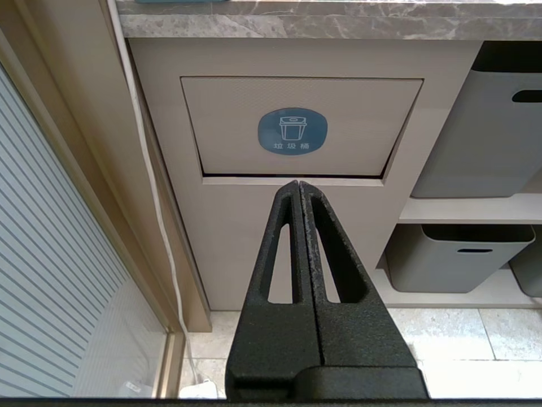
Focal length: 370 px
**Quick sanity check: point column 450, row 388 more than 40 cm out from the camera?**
yes

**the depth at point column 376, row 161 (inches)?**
23.4 in

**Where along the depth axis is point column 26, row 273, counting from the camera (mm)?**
383 mm

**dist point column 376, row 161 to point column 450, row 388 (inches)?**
27.8 in

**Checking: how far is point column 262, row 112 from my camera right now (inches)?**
20.0 in

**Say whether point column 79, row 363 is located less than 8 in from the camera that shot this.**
no

